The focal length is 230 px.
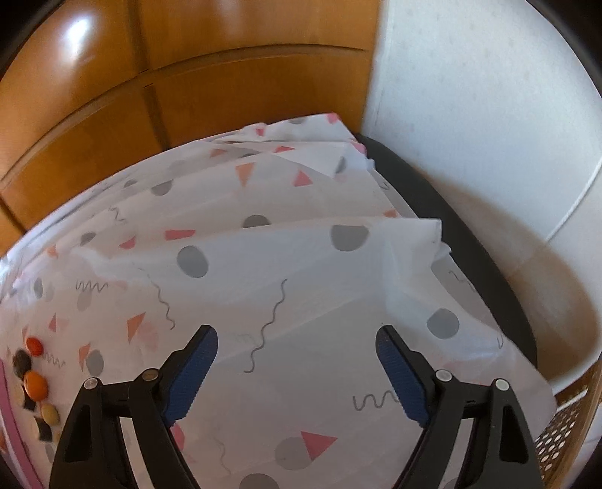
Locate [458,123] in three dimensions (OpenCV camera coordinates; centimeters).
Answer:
(24.1, -20.6, 23.4)

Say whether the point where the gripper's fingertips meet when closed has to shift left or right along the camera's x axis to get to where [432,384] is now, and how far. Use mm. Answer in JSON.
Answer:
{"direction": "right", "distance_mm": 47}

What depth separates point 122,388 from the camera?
57 millimetres

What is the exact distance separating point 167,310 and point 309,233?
14.9cm

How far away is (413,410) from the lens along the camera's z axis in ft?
0.209

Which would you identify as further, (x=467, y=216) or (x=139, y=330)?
(x=467, y=216)

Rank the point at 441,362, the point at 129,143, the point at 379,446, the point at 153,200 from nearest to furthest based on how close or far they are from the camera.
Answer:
the point at 379,446 → the point at 441,362 → the point at 153,200 → the point at 129,143

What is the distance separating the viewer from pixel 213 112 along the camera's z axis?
293 mm

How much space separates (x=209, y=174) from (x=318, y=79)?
0.262 meters

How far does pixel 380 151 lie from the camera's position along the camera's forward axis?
362 millimetres

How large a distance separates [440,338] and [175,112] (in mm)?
437

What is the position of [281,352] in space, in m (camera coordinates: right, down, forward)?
(-0.012, 0.072, 0.176)

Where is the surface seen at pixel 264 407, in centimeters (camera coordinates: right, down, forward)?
(-2.4, 11.2, 15.3)

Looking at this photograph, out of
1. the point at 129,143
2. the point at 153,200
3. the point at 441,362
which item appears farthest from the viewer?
the point at 129,143

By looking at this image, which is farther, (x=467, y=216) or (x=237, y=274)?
(x=467, y=216)

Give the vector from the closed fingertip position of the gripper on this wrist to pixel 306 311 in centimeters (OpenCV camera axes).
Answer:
(0.8, 0.5, 6.4)

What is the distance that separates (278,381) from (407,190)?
0.975 feet

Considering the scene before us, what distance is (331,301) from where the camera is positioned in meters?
0.196

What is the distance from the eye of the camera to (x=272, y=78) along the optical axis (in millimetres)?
281

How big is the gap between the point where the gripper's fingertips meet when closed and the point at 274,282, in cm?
7.1

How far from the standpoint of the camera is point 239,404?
15.4 centimetres

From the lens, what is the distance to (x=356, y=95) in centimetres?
35.7

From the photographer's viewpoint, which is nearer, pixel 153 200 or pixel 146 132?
pixel 153 200

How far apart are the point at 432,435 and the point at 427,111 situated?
0.416 meters

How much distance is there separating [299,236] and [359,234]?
4.8cm

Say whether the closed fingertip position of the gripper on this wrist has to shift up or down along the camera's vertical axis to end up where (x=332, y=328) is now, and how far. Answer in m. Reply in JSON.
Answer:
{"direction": "down", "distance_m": 0.019}

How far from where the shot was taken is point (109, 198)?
10.38 inches
